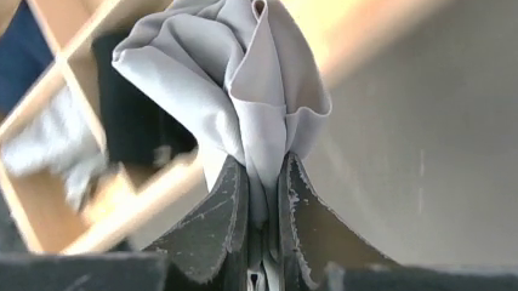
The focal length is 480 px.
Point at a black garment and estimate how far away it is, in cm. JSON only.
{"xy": [138, 129], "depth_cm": 28.1}
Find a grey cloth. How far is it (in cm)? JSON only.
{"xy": [57, 143], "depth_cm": 32.7}
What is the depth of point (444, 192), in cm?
25.5
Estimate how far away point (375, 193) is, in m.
0.273
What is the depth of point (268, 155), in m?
0.123
